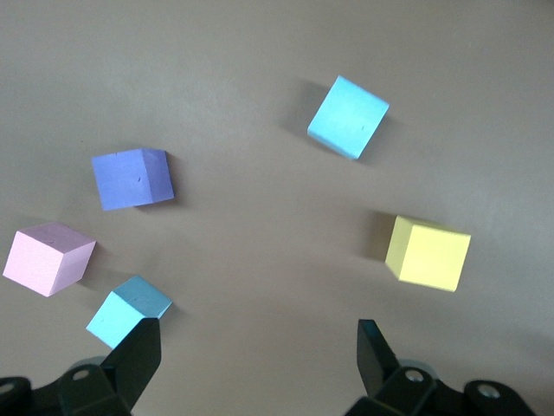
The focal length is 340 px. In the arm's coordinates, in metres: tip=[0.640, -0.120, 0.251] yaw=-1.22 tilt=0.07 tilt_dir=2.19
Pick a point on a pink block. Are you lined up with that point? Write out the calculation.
Pink block: at (48, 257)
Where the gripper would land: (286, 239)
Error right in the picture: about -0.270 m
Error up in the picture: about -0.009 m
Picture right, in the arm's axes = (cos(yaw), sin(yaw)) = (cos(-1.22), sin(-1.22)) = (0.344, -0.939)
Picture up, in the arm's axes = (-sin(yaw), cos(yaw)) = (0.939, 0.344)
Move = error right * picture right + error up * picture up = -0.270 * (0.344, -0.939) + (-0.009) * (0.939, 0.344) = (-0.101, 0.250) m
New position = tip + move = (0.640, -0.120) + (-0.101, 0.250) = (0.539, 0.130) m
Distance to move = sqrt((-0.101)^2 + 0.250^2) = 0.270 m
Lined up (within 0.02 m)? 0.270 >= 0.02, so no
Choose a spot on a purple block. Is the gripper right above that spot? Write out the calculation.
Purple block: at (132, 178)
Where the gripper would land: (286, 239)
Error right in the picture: about -0.162 m
Error up in the picture: about 0.079 m
Picture right, in the arm's axes = (cos(yaw), sin(yaw)) = (cos(-1.22), sin(-1.22)) = (0.344, -0.939)
Picture up, in the arm's axes = (-sin(yaw), cos(yaw)) = (0.939, 0.344)
Move = error right * picture right + error up * picture up = -0.162 * (0.344, -0.939) + 0.079 * (0.939, 0.344) = (0.018, 0.179) m
New position = tip + move = (0.640, -0.120) + (0.018, 0.179) = (0.658, 0.059) m
Distance to move = sqrt(0.018^2 + 0.179^2) = 0.180 m
Lined up (within 0.02 m)? 0.180 >= 0.02, so no
